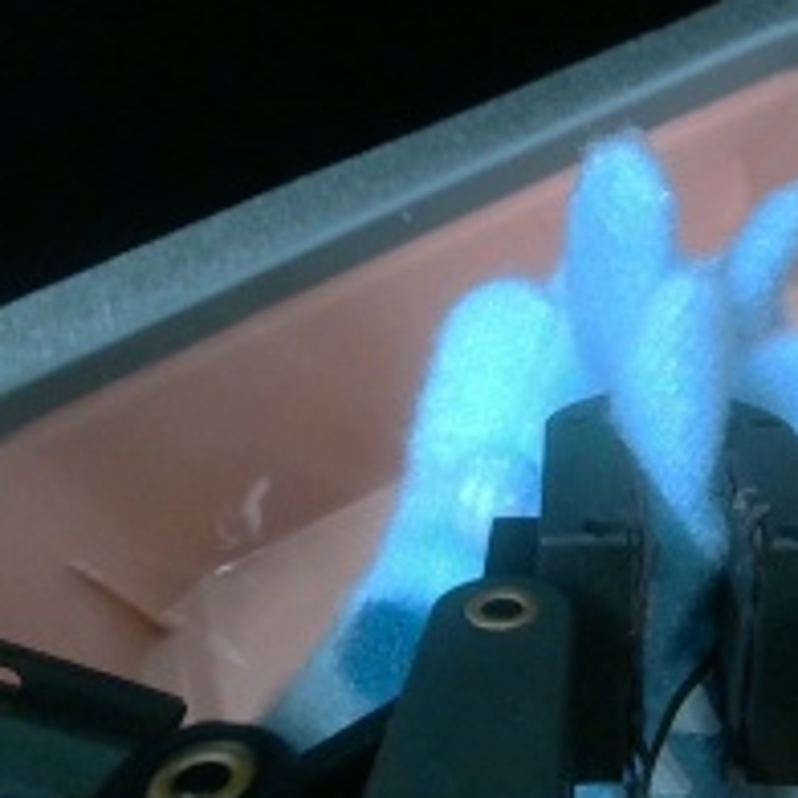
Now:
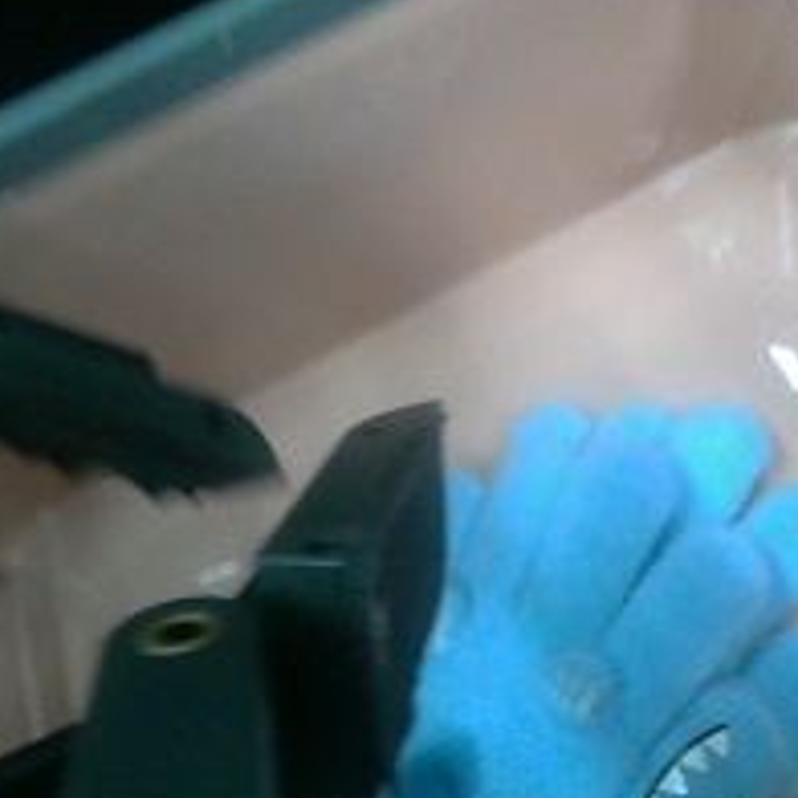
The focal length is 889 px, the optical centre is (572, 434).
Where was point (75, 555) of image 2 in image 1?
[230, 614]
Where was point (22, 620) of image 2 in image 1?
[185, 666]
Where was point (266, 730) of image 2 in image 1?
on the gripper
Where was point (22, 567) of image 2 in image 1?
[186, 622]
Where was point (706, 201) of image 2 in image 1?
hidden
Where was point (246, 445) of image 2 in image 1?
moved
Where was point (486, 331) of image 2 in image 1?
hidden
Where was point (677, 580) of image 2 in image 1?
hidden
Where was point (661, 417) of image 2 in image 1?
hidden
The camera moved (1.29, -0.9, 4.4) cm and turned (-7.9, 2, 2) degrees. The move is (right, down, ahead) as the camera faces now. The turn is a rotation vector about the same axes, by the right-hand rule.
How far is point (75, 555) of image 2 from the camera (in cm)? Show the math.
Same point in image 1: (230, 614)
Lens distortion: small
Without the rotation = (230, 614) rotated by (7.9, -2, -2) degrees = (205, 503)
Shift in x = 205 - 75 = 130 px
Pixels from centre = 205 - 572 = -367 px
Depth = (focal length × move right - pixels from centre × move ahead) / shift = (889 × 1.29 - (-367) × 4.4) / 130 = (1146.81 - (-1614.8)) / 130 = 2761.61 / 130 = 21.2 cm
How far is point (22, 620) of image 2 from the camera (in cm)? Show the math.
Same point in image 1: (185, 666)
Lens distortion: small
Without the rotation = (185, 666) rotated by (7.9, -2, -2) degrees = (165, 555)
Shift in x = 165 - 22 = 143 px
Pixels from centre = 165 - 572 = -407 px
Depth = (focal length × move right - pixels from centre × move ahead) / shift = (889 × 1.29 - (-407) × 4.4) / 143 = (1146.81 - (-1790.8)) / 143 = 2937.61 / 143 = 20.5 cm
